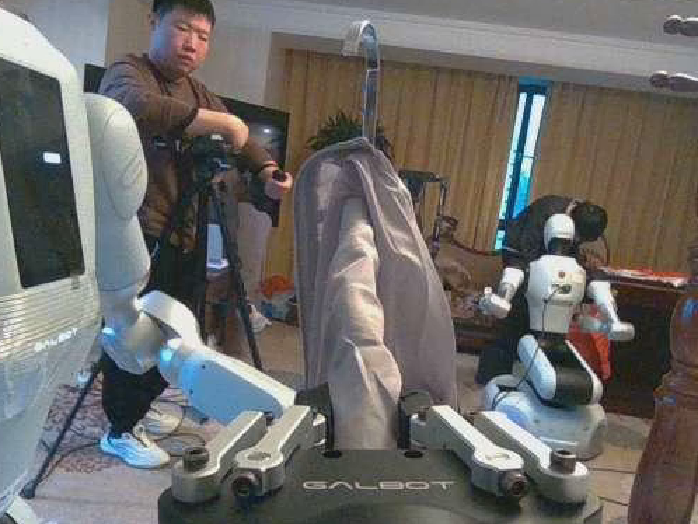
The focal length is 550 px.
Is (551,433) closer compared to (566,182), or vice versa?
(551,433)

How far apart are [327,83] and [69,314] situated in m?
4.594

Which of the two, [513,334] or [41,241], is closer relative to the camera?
[41,241]

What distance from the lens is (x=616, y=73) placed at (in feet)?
13.829

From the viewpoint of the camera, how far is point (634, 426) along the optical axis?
10.213ft

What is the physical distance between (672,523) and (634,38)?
4.081 metres

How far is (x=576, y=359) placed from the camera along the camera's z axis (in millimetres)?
2604

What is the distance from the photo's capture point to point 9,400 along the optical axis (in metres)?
0.349

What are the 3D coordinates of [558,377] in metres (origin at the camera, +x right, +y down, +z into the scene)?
(0.933, 0.518, 2.458)

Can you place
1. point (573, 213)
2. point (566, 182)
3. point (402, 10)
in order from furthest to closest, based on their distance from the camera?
point (566, 182) > point (402, 10) > point (573, 213)

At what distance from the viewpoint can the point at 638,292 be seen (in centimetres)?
306.2

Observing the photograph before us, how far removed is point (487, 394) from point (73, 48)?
11.378ft

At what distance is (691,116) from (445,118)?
2092 millimetres

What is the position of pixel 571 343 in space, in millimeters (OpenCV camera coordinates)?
(1159, 431, 2885)

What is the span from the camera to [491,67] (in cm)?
449.8

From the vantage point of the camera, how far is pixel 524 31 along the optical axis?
4178 millimetres

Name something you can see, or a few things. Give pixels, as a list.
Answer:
- hanging cloth [362,273]
- hook [370,56]

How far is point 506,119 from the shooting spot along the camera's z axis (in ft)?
16.003
